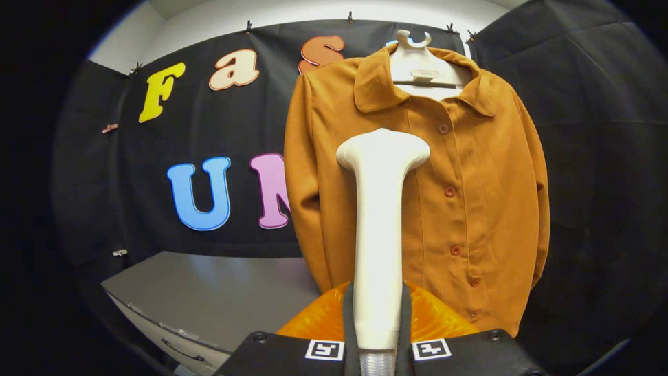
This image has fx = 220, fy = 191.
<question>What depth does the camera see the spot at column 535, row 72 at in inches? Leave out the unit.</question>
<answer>18.7</answer>
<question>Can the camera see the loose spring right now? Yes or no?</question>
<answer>No</answer>
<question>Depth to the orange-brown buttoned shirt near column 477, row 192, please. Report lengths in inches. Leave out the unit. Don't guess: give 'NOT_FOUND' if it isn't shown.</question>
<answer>10.8</answer>
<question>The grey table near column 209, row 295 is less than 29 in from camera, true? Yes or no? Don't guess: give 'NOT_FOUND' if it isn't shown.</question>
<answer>Yes</answer>
